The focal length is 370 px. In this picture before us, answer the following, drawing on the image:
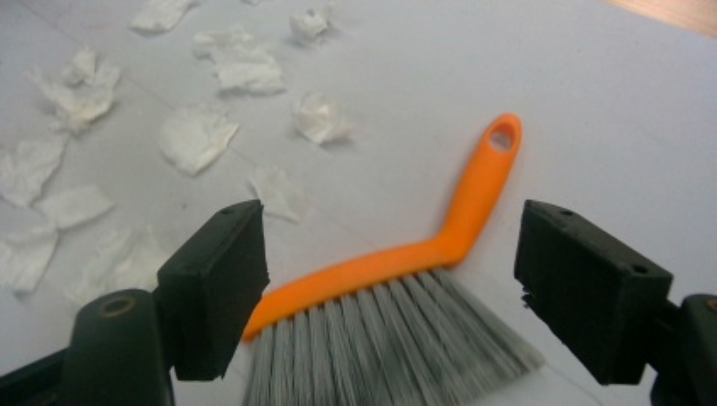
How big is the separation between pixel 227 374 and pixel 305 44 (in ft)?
0.775

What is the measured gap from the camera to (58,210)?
0.219 m

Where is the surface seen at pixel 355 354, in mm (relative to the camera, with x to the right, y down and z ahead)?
(-1, 69, 167)

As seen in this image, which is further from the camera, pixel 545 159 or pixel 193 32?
pixel 193 32

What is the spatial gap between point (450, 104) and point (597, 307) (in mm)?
208

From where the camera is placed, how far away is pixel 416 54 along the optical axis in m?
0.282

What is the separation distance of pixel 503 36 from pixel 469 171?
14.5 cm

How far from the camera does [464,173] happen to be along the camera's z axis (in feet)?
0.721

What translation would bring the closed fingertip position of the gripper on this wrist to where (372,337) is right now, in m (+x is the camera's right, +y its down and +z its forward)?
(-0.002, 0.056, 0.057)

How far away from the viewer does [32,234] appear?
8.36 inches

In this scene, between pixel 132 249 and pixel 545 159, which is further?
pixel 545 159

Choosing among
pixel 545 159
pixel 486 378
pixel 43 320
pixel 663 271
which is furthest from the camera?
pixel 545 159

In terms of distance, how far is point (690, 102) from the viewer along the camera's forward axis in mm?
258

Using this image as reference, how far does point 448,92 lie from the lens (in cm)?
26.3

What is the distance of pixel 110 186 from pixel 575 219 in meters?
0.250

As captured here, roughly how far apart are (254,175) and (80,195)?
0.107 m

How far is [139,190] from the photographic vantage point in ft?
0.743

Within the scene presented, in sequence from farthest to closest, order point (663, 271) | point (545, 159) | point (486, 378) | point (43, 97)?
1. point (43, 97)
2. point (545, 159)
3. point (486, 378)
4. point (663, 271)

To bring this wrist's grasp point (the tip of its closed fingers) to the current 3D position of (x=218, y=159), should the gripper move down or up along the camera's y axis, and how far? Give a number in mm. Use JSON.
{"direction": "up", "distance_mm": 34}

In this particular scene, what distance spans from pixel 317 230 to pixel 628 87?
0.811ft

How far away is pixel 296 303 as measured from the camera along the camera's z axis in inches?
6.87

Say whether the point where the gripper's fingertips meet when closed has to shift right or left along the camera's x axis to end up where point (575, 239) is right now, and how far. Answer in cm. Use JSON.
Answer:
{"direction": "right", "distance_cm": 3.7}

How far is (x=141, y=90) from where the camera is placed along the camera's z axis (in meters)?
0.268

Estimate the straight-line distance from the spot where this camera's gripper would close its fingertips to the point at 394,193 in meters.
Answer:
0.113

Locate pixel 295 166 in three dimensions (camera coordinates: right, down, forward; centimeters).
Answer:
(-4.0, -2.3, 23.3)

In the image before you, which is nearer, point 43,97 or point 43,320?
point 43,320

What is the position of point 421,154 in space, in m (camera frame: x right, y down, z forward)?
(0.041, -0.031, 0.237)
